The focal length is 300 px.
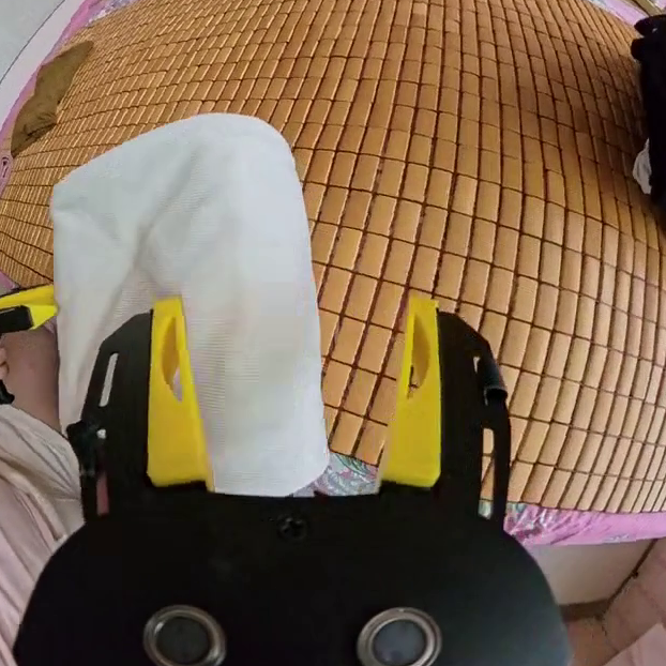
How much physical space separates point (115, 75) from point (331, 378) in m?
0.642

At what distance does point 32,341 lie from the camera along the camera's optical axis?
0.337m

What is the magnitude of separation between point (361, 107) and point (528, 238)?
0.207m

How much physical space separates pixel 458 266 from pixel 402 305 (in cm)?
5.8

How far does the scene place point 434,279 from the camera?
0.783ft

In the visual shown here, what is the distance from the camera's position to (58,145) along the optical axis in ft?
1.105

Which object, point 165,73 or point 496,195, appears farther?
point 165,73

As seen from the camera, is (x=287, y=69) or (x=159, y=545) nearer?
(x=159, y=545)

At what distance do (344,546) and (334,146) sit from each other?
0.300 metres

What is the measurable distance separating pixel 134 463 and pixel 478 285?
249 mm

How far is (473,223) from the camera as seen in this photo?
23.4 centimetres

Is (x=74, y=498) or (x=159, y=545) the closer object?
(x=159, y=545)

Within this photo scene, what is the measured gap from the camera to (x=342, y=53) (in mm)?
259

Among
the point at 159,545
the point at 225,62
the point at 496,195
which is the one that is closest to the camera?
the point at 159,545

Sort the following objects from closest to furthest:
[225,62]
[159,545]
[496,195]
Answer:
[159,545] → [496,195] → [225,62]

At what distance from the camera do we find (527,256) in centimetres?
22.4

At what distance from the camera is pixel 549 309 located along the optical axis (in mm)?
220

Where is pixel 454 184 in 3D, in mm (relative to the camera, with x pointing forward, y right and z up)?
(237, 112, 128)

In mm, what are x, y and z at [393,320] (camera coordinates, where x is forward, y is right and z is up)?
(242, 49, 9)

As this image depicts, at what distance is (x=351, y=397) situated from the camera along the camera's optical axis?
0.245m

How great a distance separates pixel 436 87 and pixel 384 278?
22.1 cm

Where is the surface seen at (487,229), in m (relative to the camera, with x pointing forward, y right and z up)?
(0.230, 0.134, 0.084)

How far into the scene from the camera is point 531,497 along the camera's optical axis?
216mm
